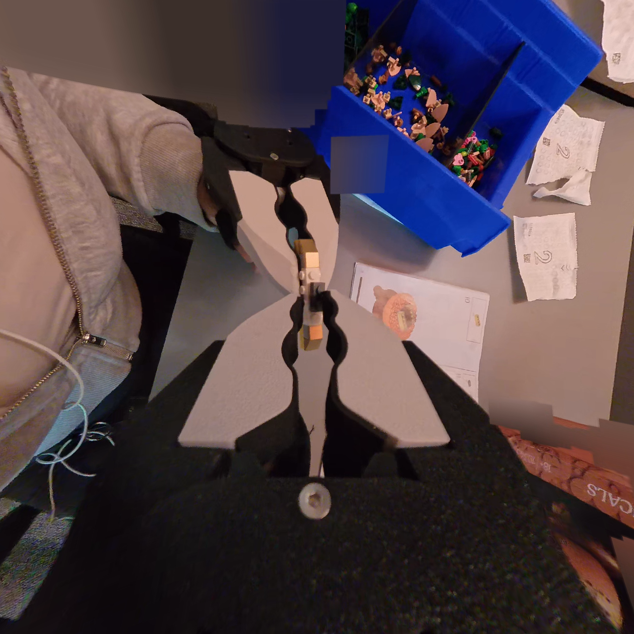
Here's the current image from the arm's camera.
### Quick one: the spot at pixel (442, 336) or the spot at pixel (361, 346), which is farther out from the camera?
the spot at pixel (442, 336)

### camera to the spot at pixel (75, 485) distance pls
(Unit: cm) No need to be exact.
32 centimeters

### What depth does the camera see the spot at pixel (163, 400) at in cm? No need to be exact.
7 centimeters

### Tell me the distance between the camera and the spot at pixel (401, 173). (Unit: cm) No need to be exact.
24 centimeters

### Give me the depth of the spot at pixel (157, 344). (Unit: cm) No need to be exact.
38 centimeters

